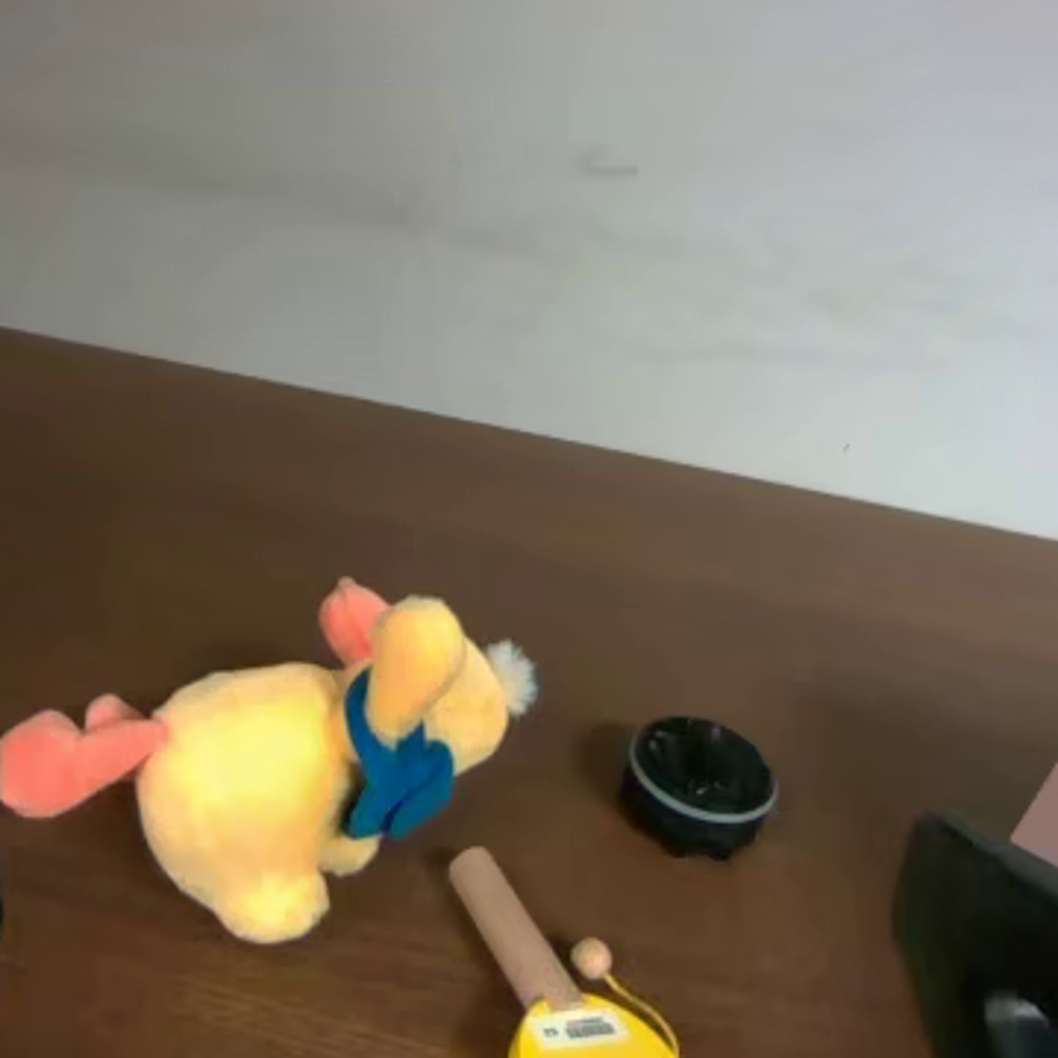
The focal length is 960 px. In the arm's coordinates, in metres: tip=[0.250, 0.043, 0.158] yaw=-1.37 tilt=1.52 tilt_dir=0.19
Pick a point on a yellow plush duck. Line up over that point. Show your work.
Yellow plush duck: pixel (295, 759)
Going straight down, the gripper lands: below the picture
Error right in the picture ~ -0.027 m
Error up in the picture ~ 0.134 m
Picture right, in the arm's axes = (cos(yaw), sin(yaw)) = (cos(-1.37), sin(-1.37)) = (0.199, -0.980)
Picture up, in the arm's axes = (-sin(yaw), cos(yaw)) = (0.980, 0.199)
Move = error right * picture right + error up * picture up = -0.027 * (0.199, -0.980) + 0.134 * (0.980, 0.199) = (0.126, 0.053) m
New position = tip + move = (0.250, 0.043) + (0.126, 0.053) = (0.376, 0.096) m
Distance to move = sqrt(0.126**2 + 0.053**2) = 0.137 m
Lined up already (within 0.02 m)? 0.137 >= 0.02, so no
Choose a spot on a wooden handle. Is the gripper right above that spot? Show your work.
Wooden handle: pixel (518, 944)
Going straight down, the gripper lands: below the picture
Error right in the picture ~ 0.043 m
Error up in the picture ~ 0.115 m
Picture right, in the arm's axes = (cos(yaw), sin(yaw)) = (cos(-1.37), sin(-1.37)) = (0.199, -0.980)
Picture up, in the arm's axes = (-sin(yaw), cos(yaw)) = (0.980, 0.199)
Move = error right * picture right + error up * picture up = 0.043 * (0.199, -0.980) + 0.115 * (0.980, 0.199) = (0.121, -0.019) m
New position = tip + move = (0.250, 0.043) + (0.121, -0.019) = (0.371, 0.024) m
Distance to move = sqrt(0.121**2 + (-0.019)**2) = 0.122 m
Lined up (within 0.02 m)? 0.122 >= 0.02, so no
